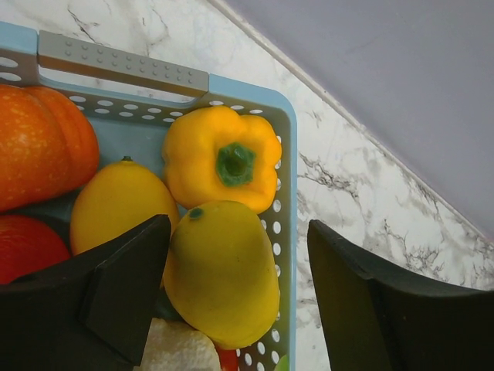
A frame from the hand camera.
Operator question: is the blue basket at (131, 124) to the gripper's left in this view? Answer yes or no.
yes
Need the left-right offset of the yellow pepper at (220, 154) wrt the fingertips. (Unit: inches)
left 0.4 in
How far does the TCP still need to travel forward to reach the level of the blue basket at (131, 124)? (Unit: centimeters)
9.7 cm
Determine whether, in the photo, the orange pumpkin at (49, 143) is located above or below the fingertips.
above
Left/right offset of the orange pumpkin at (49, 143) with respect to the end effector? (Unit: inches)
left 3.3 in
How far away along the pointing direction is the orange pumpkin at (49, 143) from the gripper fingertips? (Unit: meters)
0.020 m
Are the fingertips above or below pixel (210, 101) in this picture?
below
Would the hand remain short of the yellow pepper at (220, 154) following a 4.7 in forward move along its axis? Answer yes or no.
no
